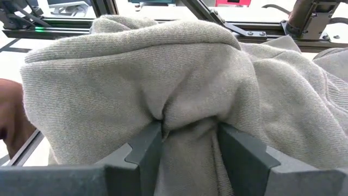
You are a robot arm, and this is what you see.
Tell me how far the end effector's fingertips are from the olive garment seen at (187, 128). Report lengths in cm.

0.6 centimeters

